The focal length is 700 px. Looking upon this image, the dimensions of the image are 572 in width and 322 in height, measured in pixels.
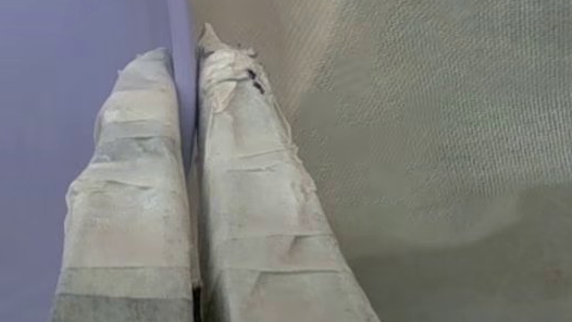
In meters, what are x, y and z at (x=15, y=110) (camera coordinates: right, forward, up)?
(-0.068, 0.167, 0.012)

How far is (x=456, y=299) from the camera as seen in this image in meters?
0.682

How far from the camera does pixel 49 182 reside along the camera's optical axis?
170 millimetres

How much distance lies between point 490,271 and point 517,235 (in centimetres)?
4.1

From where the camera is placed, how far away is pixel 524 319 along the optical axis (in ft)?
2.208

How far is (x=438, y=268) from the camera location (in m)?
0.676

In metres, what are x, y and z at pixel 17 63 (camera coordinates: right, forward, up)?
(-0.065, 0.161, 0.024)

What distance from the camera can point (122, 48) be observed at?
5.91 inches

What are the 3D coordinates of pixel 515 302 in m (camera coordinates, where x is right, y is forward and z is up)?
(0.191, 0.670, -0.120)

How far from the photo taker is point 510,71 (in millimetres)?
163

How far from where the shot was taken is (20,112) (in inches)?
6.55

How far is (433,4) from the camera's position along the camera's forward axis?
0.158 meters

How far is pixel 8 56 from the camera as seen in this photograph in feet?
0.529
